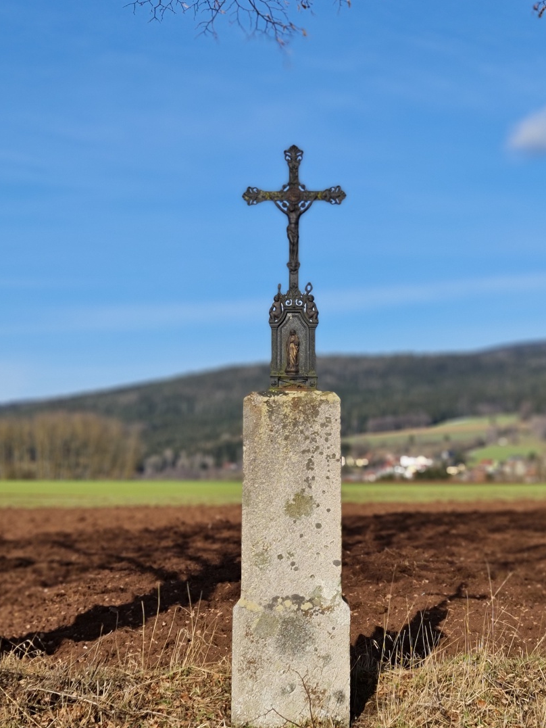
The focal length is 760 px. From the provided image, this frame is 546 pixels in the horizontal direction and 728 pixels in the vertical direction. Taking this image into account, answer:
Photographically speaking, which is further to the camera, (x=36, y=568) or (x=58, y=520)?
(x=58, y=520)

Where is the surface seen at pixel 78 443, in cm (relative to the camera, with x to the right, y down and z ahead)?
(-1768, 727, 7007)

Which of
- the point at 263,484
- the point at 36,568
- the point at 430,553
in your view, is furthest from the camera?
the point at 36,568

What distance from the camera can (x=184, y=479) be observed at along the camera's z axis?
201 ft

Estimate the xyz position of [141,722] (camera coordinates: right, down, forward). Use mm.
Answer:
(-1113, 3044, 6536)

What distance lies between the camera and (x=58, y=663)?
7.62 meters

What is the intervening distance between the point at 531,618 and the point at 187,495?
95.8ft

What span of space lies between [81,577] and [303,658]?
17.8 ft

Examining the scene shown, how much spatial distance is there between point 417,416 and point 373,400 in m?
6.12

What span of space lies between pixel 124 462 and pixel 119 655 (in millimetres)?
61991

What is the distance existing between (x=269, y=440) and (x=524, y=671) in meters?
3.52

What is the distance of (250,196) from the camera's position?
6905mm

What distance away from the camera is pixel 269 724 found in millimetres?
6411

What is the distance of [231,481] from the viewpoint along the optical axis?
52861mm

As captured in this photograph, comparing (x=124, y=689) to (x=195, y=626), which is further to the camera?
(x=195, y=626)

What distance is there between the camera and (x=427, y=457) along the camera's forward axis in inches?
2116

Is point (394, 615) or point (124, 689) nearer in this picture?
point (124, 689)

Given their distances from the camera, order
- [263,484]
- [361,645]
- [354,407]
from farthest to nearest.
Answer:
[354,407] → [361,645] → [263,484]

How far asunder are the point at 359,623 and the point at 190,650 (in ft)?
5.94

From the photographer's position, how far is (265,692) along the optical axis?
6.40 meters

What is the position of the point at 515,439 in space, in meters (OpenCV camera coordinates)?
(21.87, 6.85, 68.29)

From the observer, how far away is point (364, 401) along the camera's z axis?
78.9 m

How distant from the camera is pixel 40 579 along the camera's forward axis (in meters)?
11.9
